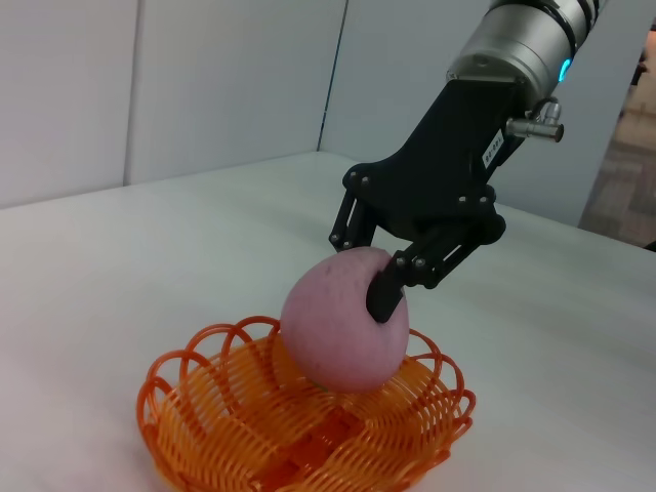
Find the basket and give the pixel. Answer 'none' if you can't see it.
(206,420)
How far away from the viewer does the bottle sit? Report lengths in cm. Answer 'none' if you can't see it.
none
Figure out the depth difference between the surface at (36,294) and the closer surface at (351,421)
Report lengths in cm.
About 6.9 cm further away.
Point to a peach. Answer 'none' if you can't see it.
(333,332)
